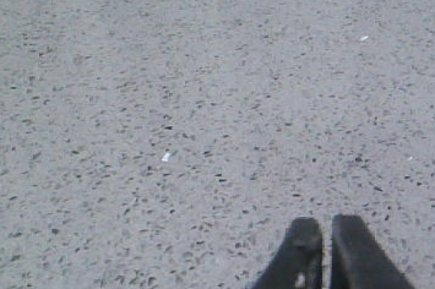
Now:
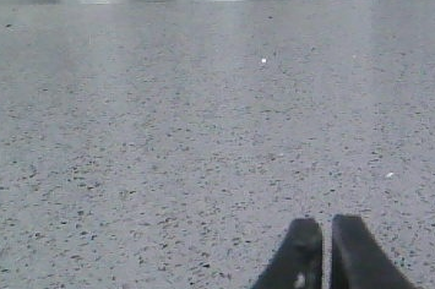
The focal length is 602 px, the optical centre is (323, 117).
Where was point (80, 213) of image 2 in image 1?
[31, 79]
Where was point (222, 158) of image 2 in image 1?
[185, 24]
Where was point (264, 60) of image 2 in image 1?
out of view
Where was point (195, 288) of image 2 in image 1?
[157, 149]
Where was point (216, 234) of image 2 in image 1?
[179, 97]
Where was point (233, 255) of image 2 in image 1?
[197, 117]
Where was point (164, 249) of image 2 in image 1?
[123, 112]
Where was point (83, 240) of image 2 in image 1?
[35, 104]
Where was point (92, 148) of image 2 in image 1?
[43, 15]
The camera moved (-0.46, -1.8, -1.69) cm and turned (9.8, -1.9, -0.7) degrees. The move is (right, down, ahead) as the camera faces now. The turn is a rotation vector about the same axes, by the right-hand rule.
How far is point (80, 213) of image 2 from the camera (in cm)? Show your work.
In image 1: (31, 79)
Lens distortion: small
Corrected for the turn = (31, 79) rotated by (-9.8, 1.9, 0.7) degrees = (54, 179)
Disparity in y = 179 - 213 = -34 px
Pixels from centre = 179 - 117 = 62 px
Depth = (focal length * move down - pixels from centre * move ahead) / disparity = (602 * (-1.8) - 62 * (-1.69)) / (-34) = (-1083.6 - (-104.78)) / (-34) = -978.82 / (-34) = 28.8 cm
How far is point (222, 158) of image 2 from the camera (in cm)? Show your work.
In image 1: (185, 24)
Lens distortion: small
Corrected for the turn = (185, 24) rotated by (-9.8, 1.9, 0.7) degrees = (208, 126)
Disparity in y = 126 - 158 = -32 px
Pixels from centre = 126 - 117 = 9 px
Depth = (focal length * move down - pixels from centre * move ahead) / disparity = (602 * (-1.8) - 9 * (-1.69)) / (-32) = (-1083.6 - (-15.21)) / (-32) = -1068.39 / (-32) = 33.4 cm
